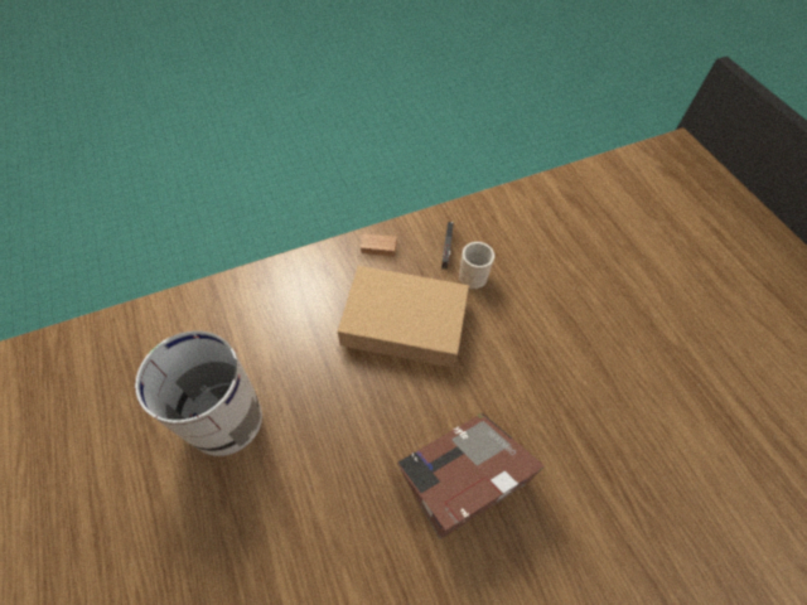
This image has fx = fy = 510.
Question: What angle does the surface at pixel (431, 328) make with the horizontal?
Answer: about 0 deg

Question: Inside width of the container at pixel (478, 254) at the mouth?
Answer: about 35 mm

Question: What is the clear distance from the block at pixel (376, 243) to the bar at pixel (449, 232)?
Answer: about 65 mm

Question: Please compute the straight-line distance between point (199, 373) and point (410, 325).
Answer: about 238 mm

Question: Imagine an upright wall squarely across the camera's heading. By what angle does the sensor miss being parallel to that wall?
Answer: about 58 deg

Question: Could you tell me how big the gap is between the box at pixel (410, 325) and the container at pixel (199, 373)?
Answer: about 111 mm

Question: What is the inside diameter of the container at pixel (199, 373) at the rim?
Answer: about 87 mm

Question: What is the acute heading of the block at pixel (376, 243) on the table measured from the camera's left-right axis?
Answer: about 6 deg

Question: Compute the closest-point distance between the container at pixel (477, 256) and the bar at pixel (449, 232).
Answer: about 17 mm

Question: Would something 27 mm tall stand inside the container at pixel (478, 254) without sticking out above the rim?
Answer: yes

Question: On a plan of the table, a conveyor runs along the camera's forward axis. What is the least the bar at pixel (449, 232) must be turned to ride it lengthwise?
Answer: about 7 deg

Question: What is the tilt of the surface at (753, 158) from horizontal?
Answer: about 90 deg

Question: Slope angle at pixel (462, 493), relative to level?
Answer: about 37 deg

